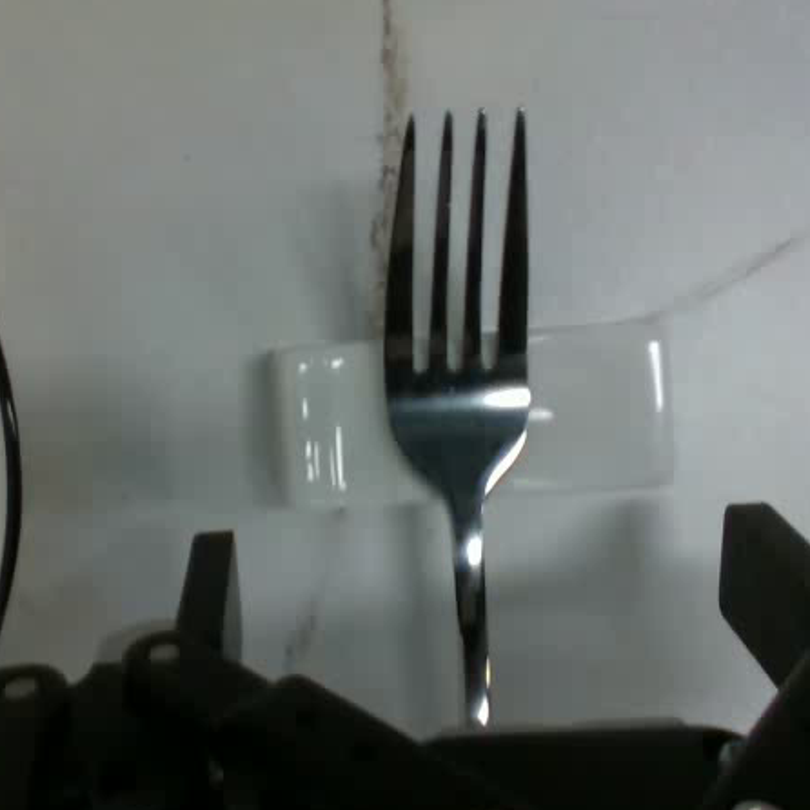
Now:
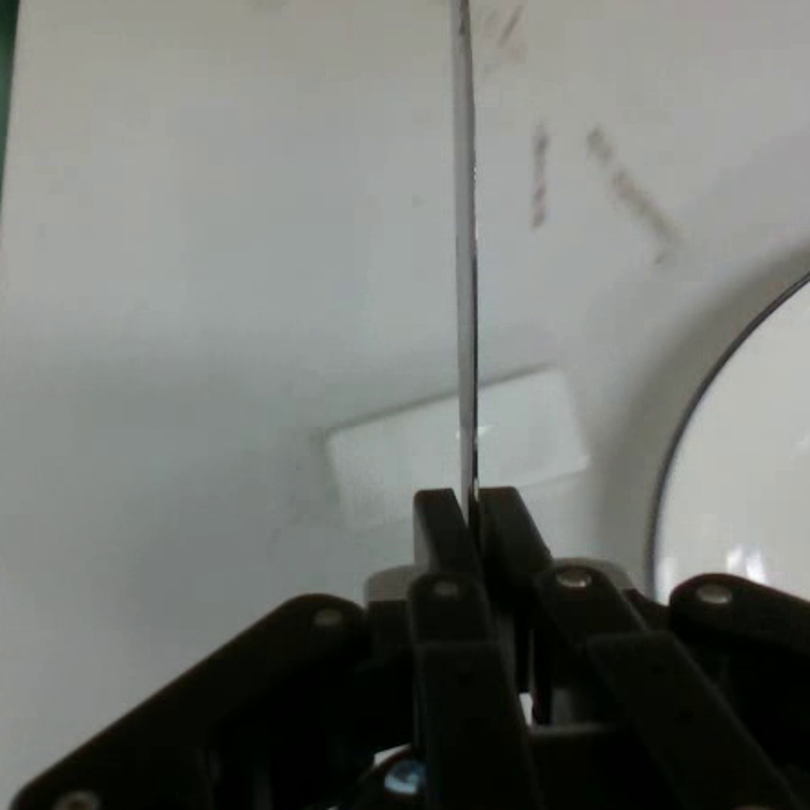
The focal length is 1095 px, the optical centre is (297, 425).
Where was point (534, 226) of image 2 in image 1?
out of view
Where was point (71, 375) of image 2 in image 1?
out of view
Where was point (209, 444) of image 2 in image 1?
out of view
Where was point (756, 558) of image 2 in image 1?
out of view
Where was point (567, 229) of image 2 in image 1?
out of view
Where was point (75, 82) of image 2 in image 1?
out of view
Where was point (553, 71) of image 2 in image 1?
out of view
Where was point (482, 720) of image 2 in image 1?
on the gripper
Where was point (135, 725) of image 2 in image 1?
on the gripper
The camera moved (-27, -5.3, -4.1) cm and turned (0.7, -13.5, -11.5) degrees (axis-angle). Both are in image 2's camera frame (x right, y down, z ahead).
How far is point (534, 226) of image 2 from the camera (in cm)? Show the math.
Match in image 1: out of view, so can't triangulate
Depth by eye ≈ 33.8 cm
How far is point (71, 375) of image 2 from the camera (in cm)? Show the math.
Match in image 1: out of view, so can't triangulate
Depth by eye ≈ 37.7 cm
